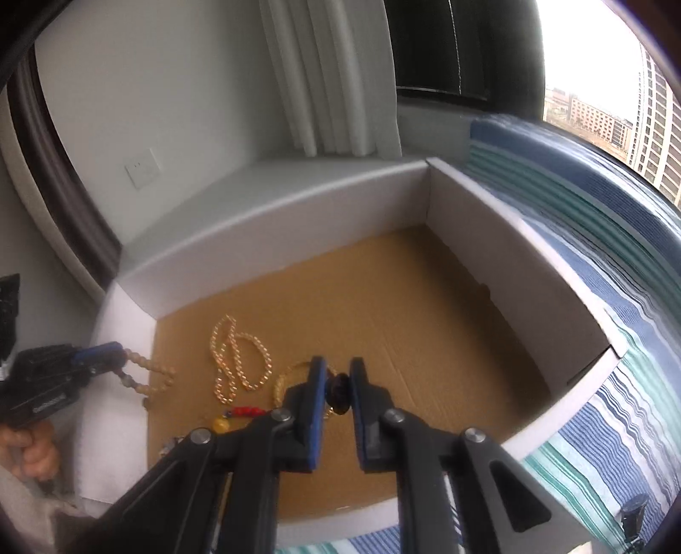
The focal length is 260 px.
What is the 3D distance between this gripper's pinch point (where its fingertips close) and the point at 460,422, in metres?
0.141

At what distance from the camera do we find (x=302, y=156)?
0.635m

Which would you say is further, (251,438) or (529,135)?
(529,135)

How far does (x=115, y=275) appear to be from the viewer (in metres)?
0.532

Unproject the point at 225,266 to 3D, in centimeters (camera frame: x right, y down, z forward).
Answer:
(-14.0, -3.7, 31.5)

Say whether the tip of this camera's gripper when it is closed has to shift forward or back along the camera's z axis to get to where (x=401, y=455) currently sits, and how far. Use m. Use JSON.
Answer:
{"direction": "back", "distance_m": 0.069}

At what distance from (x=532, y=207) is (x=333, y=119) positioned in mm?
475

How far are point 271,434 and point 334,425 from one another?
0.162 m

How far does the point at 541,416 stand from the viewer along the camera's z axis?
0.165 metres

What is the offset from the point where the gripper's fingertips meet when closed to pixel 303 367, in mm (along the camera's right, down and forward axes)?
(-33, 36, 125)

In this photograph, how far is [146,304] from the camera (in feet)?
1.021

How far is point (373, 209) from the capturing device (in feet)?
1.033

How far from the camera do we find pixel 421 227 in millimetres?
349

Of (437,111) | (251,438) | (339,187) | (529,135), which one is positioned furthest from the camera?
(437,111)

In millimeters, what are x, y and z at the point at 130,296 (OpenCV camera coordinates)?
(-292, 2, 291)

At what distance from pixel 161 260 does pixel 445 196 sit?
0.357m

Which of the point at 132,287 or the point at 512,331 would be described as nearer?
the point at 512,331

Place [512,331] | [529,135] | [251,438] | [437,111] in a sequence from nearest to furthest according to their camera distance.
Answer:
1. [251,438]
2. [512,331]
3. [529,135]
4. [437,111]

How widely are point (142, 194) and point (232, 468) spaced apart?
2.655ft

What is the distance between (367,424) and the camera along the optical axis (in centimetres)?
7.3

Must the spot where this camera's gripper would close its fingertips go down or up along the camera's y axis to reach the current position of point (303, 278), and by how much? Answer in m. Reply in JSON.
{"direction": "up", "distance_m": 0.057}

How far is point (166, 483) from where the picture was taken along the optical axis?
44 millimetres

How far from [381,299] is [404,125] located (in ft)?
1.621

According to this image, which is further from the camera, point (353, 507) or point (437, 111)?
point (437, 111)

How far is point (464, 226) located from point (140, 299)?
435 mm

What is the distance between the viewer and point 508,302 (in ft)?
0.732

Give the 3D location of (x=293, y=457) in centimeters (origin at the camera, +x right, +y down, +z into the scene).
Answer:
(-1.2, 4.6, 6.4)
